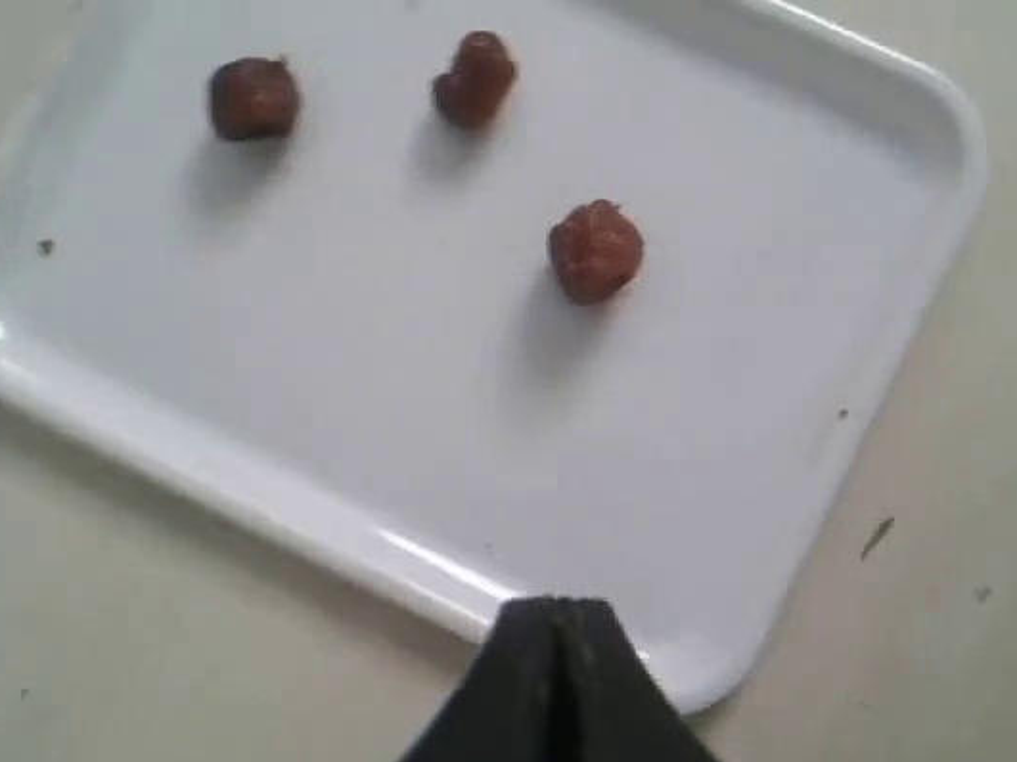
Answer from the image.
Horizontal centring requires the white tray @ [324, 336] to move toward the right.
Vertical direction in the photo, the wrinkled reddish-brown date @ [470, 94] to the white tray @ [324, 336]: down.
